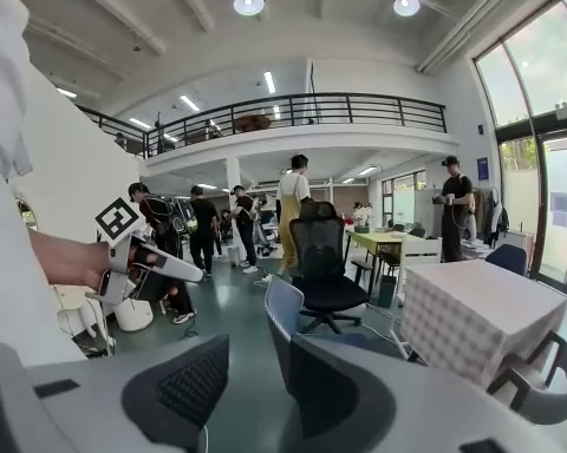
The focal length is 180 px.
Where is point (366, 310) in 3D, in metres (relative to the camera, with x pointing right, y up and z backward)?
(0.931, -0.891, -1.758)

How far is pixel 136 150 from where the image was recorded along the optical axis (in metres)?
3.86

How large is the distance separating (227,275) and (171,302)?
52.87 inches

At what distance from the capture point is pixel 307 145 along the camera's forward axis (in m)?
3.62

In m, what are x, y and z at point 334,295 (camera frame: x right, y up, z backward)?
(0.408, -0.524, -1.310)

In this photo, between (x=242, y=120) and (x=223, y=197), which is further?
(x=223, y=197)

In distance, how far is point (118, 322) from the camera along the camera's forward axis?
1.27m

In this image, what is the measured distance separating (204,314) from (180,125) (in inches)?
188.13

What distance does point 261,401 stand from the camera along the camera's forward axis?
2.590 feet

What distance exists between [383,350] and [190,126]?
5585mm

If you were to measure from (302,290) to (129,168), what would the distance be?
9.342 ft

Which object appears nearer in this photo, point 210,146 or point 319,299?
point 319,299

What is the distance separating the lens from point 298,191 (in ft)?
6.90

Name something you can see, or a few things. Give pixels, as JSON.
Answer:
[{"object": "table", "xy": [469, 306]}]

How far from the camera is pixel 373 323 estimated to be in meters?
1.52

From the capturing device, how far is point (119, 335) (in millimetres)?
1205

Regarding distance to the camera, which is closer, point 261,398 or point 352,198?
point 261,398

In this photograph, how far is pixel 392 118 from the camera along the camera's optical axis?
3.61 m
